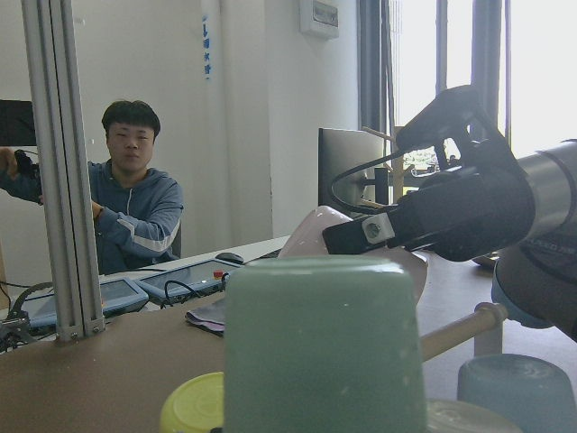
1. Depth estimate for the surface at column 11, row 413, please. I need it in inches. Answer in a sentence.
From the lens, the surface at column 11, row 413 is about 18.7 in away.
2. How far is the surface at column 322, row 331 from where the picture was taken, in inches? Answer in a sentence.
The surface at column 322, row 331 appears at a camera distance of 3.8 in.
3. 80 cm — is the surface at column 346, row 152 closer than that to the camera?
No.
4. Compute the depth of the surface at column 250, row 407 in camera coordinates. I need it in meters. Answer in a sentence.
Relative to the camera, the surface at column 250, row 407 sits at a depth of 0.098 m.
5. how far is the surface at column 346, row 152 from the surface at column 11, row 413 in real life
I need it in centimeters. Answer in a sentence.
The vector from the surface at column 11, row 413 to the surface at column 346, row 152 has a length of 95.9 cm.
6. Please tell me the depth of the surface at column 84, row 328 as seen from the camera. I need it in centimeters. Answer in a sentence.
The surface at column 84, row 328 sits 66.6 cm from the camera.
